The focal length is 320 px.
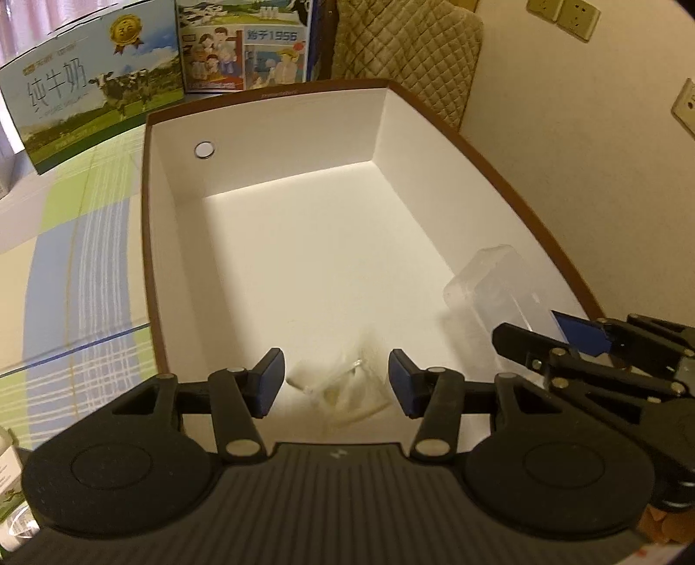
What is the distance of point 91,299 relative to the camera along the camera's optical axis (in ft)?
0.793

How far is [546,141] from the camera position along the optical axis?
0.558m

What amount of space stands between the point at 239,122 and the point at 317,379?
23.2 centimetres

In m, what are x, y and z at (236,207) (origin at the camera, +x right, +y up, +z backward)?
(-0.105, 0.071, -0.316)

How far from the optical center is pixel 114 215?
0.971 feet

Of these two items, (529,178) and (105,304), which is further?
(529,178)

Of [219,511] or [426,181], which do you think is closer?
[219,511]

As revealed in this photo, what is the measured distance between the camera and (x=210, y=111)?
0.240m

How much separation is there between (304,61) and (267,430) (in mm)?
464

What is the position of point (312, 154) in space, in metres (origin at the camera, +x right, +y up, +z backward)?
(-0.029, 0.132, -0.334)

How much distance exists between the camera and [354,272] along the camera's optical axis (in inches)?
11.59

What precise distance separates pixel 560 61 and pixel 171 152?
711mm

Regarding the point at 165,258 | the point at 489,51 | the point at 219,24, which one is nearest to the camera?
the point at 165,258

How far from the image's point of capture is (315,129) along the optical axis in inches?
12.10

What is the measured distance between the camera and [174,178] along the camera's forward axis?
0.914ft

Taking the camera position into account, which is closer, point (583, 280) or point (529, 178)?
point (583, 280)

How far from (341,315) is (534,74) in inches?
26.57

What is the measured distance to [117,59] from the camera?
281 millimetres

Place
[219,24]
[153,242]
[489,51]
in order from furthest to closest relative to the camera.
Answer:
[489,51] → [219,24] → [153,242]

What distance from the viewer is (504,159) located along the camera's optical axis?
0.688 metres

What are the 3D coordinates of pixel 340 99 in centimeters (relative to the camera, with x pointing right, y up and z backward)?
(0.2, 17.5, -28.8)

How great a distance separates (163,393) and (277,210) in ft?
0.869

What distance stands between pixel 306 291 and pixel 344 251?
2.22 inches
